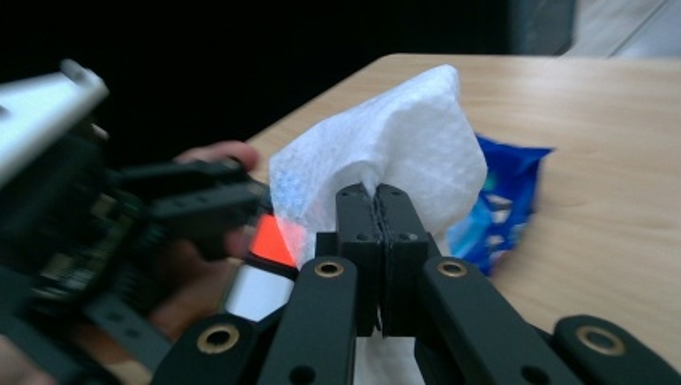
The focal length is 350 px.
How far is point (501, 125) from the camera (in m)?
0.361
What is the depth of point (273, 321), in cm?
6.3
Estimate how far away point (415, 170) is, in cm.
11.4
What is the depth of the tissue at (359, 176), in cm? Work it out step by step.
Physical size ≈ 7.3 cm
Edge pixels: (273, 203), (475, 140)
Apparent size = √((475 − 273)² + (203 − 140)²) = 212 px
Depth = focal length × physical size / apparent size = 350 × 7.3 / 212 = 12.1 cm
